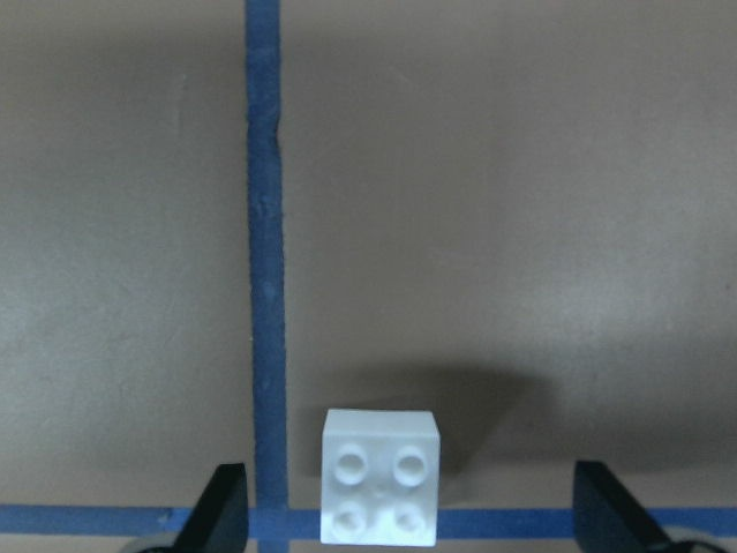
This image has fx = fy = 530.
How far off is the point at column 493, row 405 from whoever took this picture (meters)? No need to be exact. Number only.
0.16
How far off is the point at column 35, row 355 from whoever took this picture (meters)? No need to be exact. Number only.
0.17
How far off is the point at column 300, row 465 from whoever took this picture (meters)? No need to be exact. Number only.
0.17
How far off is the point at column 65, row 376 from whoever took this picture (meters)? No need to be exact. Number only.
0.17
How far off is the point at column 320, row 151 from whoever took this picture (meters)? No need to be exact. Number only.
0.16
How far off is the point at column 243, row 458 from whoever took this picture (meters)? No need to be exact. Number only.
0.17
